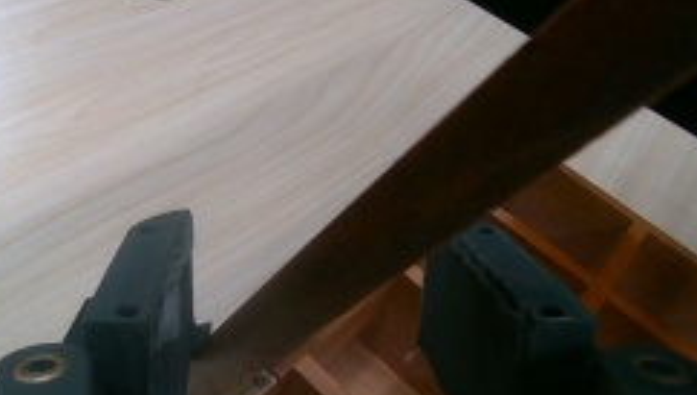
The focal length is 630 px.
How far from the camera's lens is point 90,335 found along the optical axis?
7.0cm

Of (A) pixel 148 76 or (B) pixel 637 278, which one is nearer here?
(B) pixel 637 278

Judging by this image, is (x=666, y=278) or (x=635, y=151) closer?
(x=666, y=278)

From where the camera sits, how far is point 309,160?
1.149 feet

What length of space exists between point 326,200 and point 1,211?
16.0 centimetres

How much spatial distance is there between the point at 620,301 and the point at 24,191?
0.867 feet

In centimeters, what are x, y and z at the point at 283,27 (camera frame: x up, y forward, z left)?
(12.0, 44.5, 4.7)

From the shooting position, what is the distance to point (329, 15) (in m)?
0.478

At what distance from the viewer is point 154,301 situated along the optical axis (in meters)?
0.076

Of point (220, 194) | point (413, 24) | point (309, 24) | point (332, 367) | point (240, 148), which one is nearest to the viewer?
point (332, 367)

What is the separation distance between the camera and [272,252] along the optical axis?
0.961 ft

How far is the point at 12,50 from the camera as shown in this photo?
32.7 centimetres

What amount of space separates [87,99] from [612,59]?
32.1 centimetres

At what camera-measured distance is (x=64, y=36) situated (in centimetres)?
35.3

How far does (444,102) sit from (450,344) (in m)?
0.369

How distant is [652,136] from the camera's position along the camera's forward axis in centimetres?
50.8

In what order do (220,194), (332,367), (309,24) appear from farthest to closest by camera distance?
(309,24) > (220,194) > (332,367)

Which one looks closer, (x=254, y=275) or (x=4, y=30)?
(x=254, y=275)

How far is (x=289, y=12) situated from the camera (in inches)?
18.11

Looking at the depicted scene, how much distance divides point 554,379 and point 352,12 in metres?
0.450

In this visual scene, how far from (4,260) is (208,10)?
25.0 centimetres

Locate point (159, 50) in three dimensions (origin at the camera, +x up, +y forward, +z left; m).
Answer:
(0.090, 0.374, 0.116)

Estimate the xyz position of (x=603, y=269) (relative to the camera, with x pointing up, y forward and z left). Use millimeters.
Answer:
(-32, 290, -108)
